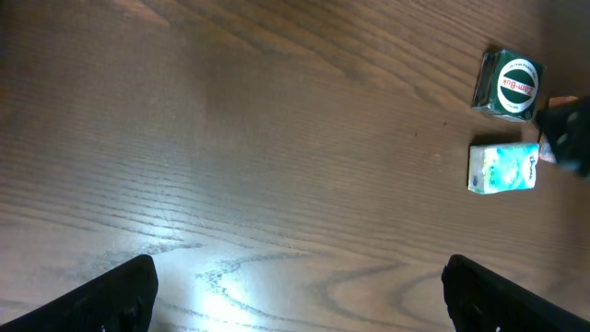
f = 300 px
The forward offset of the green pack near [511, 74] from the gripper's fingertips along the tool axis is 25.5 centimetres.
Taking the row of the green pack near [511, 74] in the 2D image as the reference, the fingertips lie below it.
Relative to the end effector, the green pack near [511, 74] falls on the right.
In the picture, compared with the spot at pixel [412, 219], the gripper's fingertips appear lower.
